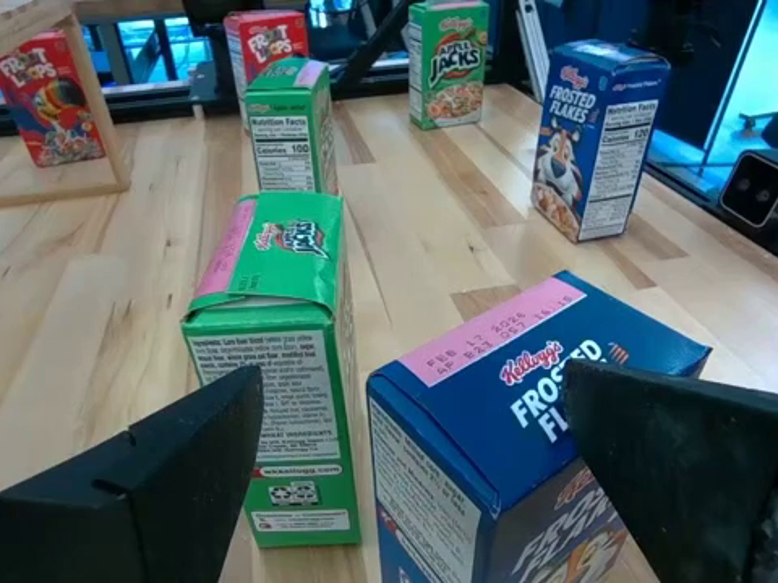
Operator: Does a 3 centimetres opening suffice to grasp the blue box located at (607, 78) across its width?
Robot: no
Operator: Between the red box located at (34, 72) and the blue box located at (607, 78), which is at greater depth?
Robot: the red box
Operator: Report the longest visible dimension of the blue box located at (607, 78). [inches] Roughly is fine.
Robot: approximately 5 inches
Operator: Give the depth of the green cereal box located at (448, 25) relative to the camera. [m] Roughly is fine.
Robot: approximately 0.54 metres
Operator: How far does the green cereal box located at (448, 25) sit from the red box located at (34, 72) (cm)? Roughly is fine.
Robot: approximately 42 centimetres
